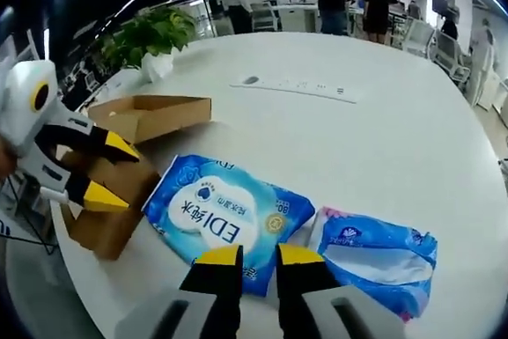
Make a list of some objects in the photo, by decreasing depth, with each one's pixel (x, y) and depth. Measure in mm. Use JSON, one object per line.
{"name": "white office chair", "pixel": [264, 18], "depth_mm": 2343}
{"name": "green potted plant", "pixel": [141, 42], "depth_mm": 443}
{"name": "brown cardboard box", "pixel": [121, 102], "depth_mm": 383}
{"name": "white power strip", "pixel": [342, 93], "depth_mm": 336}
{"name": "blue wet wipes pack", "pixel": [201, 204], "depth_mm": 189}
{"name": "blue wet wipes pack", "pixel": [395, 265], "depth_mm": 97}

